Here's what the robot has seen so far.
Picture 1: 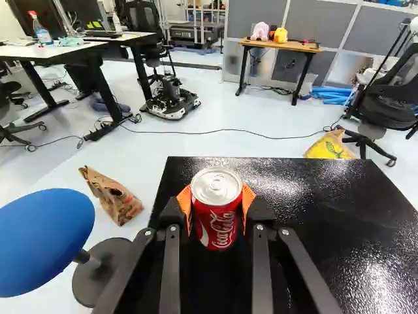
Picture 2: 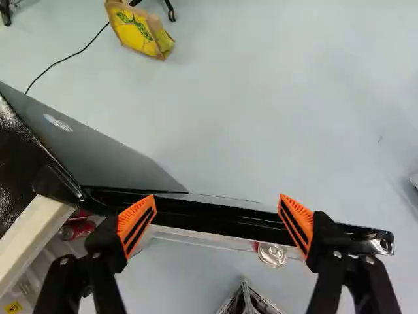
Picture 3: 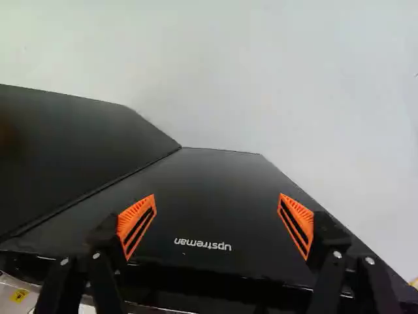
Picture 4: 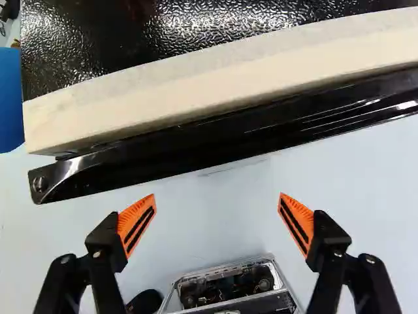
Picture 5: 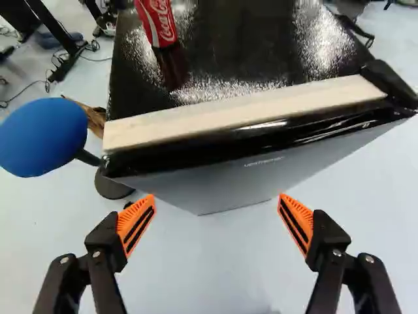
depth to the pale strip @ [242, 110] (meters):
0.23
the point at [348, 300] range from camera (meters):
0.74
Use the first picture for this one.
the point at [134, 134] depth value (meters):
1.73
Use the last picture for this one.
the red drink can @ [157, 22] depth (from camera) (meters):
0.26
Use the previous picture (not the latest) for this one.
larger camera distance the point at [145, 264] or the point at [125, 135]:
point at [145, 264]
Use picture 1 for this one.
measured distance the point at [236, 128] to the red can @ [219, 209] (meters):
1.79
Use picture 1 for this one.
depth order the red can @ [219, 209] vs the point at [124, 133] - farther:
point at [124, 133]
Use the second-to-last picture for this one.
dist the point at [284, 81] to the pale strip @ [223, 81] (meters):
0.05
